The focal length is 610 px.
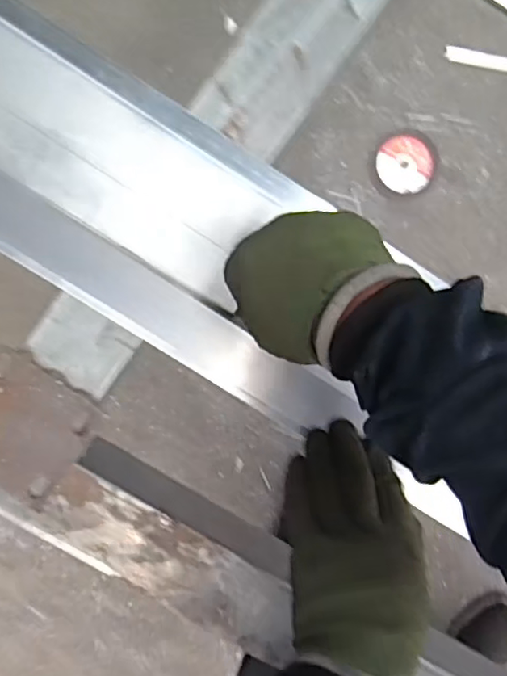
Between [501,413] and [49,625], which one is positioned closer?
[501,413]

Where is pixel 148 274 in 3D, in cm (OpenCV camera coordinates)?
(-8.3, -5.0, 48.3)

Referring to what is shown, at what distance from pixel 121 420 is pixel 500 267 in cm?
66.5

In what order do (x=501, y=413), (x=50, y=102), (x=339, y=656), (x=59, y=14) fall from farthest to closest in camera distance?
(x=59, y=14)
(x=50, y=102)
(x=339, y=656)
(x=501, y=413)

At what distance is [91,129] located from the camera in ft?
1.538

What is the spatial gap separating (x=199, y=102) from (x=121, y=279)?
15.4 centimetres

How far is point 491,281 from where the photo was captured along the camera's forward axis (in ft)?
3.188

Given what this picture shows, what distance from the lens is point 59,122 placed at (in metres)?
0.466

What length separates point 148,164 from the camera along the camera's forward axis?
0.475m

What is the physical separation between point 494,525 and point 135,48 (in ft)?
3.060

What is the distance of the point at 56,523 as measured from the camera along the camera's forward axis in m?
0.546

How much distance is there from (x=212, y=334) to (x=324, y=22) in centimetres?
26.3

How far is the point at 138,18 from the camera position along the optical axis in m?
0.961

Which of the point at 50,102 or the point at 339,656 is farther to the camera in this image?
the point at 50,102

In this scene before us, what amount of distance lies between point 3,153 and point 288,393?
28.1 centimetres

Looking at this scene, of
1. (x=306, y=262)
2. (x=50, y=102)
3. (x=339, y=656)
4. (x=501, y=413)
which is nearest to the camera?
(x=501, y=413)

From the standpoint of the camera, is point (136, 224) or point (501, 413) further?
point (136, 224)

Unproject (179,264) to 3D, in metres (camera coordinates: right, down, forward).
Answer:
(-0.058, -0.058, 0.481)

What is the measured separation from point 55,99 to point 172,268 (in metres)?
0.152

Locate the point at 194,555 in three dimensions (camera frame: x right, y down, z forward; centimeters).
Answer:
(-5.2, 19.3, 54.9)

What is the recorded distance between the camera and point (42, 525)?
0.547 metres

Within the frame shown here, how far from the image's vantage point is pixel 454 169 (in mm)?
947

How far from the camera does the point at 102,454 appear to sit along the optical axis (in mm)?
578
